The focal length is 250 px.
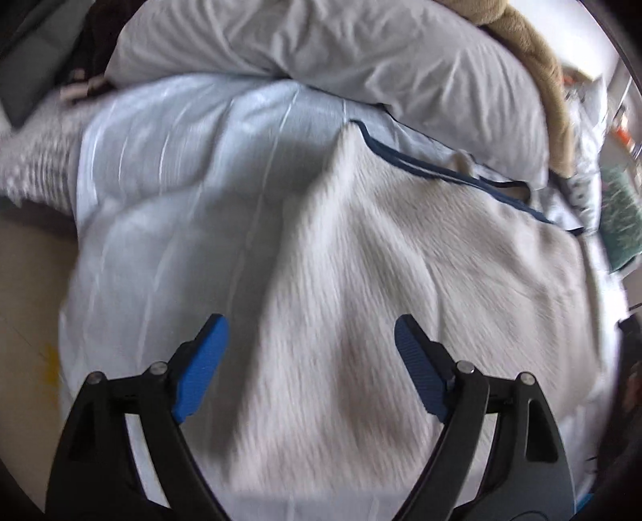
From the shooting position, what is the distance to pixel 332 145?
23.8cm

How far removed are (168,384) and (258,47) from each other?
1.237 feet

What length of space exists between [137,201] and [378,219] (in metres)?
0.24

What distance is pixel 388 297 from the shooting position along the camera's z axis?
0.566 ft

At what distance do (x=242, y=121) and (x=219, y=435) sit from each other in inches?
11.31

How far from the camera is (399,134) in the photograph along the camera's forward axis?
10.58 inches

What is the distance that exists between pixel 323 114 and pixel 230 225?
0.559 feet

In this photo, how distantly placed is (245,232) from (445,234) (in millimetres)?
186

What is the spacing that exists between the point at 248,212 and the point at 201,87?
203mm

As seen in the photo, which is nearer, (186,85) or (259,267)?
(259,267)

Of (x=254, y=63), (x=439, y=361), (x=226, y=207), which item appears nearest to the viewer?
(x=439, y=361)

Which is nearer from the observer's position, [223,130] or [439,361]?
[439,361]

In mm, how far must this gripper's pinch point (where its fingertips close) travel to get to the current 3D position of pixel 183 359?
71

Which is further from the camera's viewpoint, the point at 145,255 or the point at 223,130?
the point at 223,130

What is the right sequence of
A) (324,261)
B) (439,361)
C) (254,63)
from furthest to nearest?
(254,63) > (324,261) > (439,361)

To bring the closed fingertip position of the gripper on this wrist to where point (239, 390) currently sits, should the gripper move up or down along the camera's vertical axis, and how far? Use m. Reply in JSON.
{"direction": "down", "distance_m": 0.060}

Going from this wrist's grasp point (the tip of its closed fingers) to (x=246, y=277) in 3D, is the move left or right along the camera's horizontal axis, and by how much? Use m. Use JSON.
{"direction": "left", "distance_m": 0.050}

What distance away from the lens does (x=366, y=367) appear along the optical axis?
0.484 ft

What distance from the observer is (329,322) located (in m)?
0.16

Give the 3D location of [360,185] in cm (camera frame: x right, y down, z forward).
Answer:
(4.8, -6.6, 22.6)

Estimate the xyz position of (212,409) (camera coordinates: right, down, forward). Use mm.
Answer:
(-69, 109, 138)

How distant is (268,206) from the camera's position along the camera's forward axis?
0.22m

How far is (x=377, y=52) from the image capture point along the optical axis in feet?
0.74

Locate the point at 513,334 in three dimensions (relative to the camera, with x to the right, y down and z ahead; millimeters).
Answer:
(198, 78, 170)

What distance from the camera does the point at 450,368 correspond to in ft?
0.23

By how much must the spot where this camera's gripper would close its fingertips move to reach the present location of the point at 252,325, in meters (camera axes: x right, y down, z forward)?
(-0.042, 0.017, 0.040)

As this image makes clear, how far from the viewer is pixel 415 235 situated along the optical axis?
215 mm
